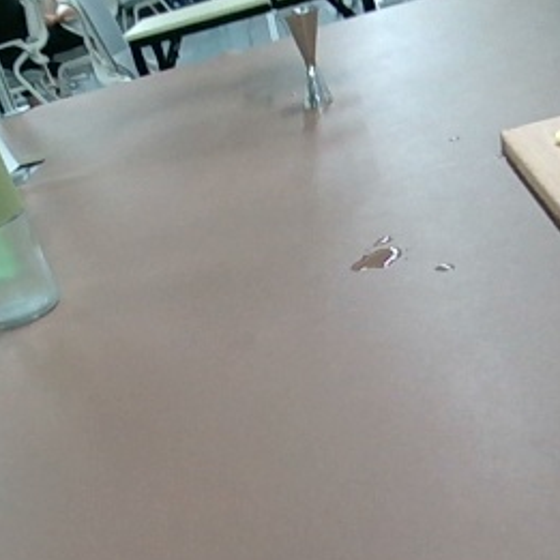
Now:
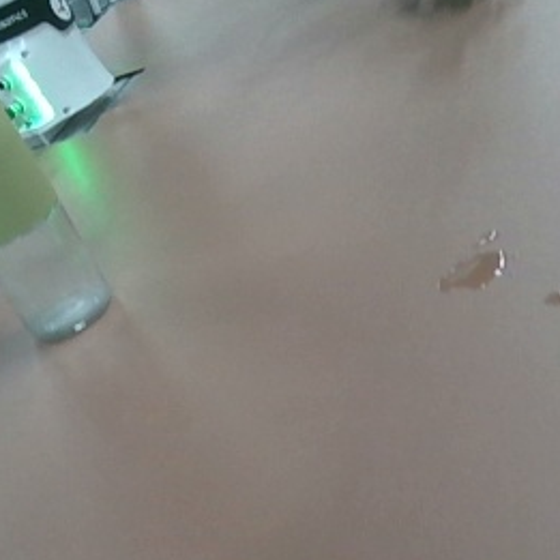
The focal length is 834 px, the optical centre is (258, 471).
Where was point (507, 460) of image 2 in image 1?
[428, 350]
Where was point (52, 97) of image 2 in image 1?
out of view
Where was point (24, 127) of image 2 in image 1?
out of view
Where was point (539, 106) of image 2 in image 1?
[405, 170]
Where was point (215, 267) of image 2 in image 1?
[153, 272]
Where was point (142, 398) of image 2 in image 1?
[108, 352]
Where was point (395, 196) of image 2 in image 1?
[302, 223]
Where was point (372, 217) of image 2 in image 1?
[285, 236]
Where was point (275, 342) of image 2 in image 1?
[222, 309]
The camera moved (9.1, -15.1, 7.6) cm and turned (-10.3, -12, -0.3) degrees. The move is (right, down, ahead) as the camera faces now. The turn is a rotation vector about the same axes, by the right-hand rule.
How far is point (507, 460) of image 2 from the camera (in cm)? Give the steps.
Match in image 1: (428, 350)
Lens distortion: small
Corrected for the turn = (428, 350) rotated by (10.3, 12, 0.3) degrees = (635, 177)
Shift in y = 177 − 460 = -283 px
Pixels from centre = 177 − 471 = -294 px
Depth = (focal length × move down − pixels from centre × move ahead) ÷ shift = (834 × (-15.1) − (-294) × 7.6) ÷ (-283) = (-12593.4 − (-2234.4)) ÷ (-283) = -10359 ÷ (-283) = 36.6 cm
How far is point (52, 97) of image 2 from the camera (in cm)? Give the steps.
Match in image 1: out of view, so can't triangulate
Estimated depth ≈ 103.1 cm
